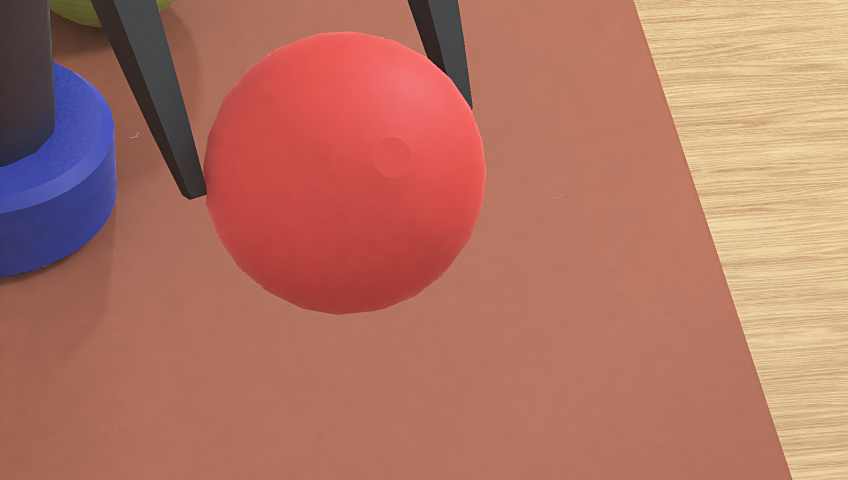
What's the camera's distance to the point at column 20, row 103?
109.2 centimetres
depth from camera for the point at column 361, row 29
123.0 centimetres
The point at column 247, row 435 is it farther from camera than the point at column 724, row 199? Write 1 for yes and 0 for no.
0
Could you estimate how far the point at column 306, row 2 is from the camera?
124.4 centimetres
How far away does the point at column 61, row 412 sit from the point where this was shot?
105.9 centimetres
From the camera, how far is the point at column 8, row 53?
107.7 centimetres
